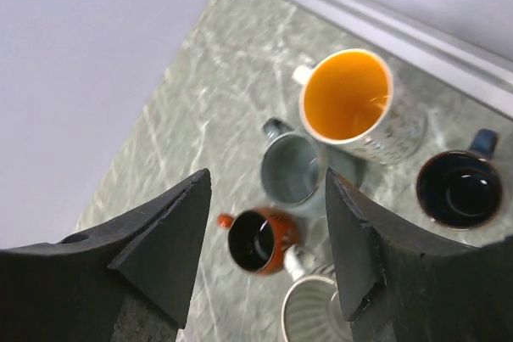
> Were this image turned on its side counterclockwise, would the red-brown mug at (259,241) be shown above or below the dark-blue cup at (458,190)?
below
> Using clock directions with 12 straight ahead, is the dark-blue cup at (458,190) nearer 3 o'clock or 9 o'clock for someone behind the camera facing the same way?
3 o'clock
